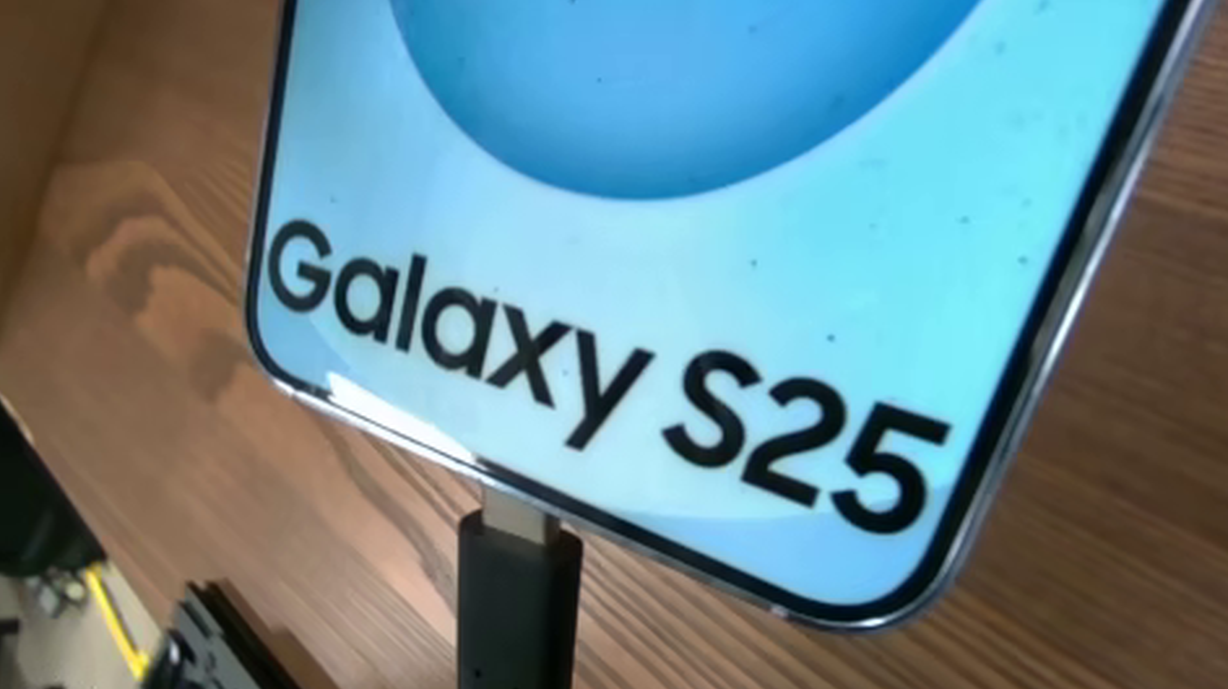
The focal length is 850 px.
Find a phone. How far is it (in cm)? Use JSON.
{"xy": [682, 232], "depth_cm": 6.3}
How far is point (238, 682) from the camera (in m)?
0.431
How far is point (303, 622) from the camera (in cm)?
44.7
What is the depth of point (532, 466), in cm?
7.2
